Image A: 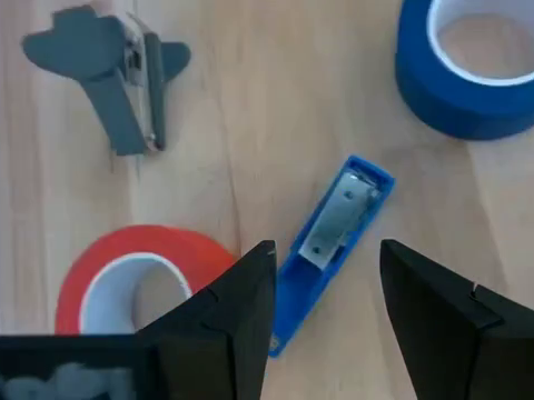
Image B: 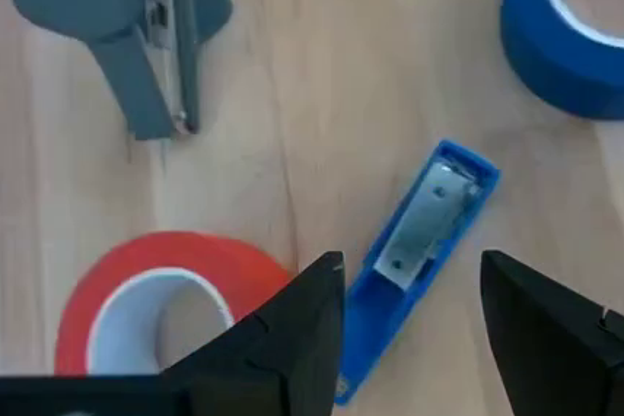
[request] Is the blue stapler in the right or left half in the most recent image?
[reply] right
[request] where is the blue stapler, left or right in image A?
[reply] right
